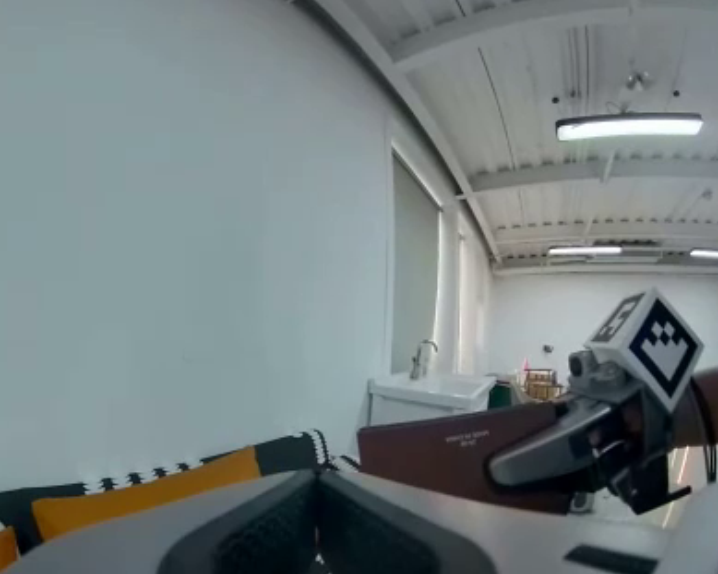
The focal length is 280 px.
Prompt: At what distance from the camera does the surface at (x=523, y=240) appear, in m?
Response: ~4.81 metres.

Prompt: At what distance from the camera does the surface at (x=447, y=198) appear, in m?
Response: ~3.24 metres.

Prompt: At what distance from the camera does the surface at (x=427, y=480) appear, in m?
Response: ~0.18 metres.

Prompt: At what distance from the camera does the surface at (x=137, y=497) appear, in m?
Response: ~0.33 metres.

